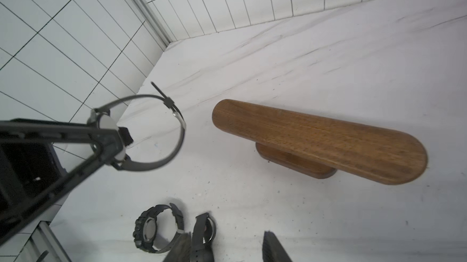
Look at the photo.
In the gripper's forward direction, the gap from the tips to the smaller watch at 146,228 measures 15.3 centimeters.
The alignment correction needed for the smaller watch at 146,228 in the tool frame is 14.3 centimeters to the left and 18.3 centimeters down.
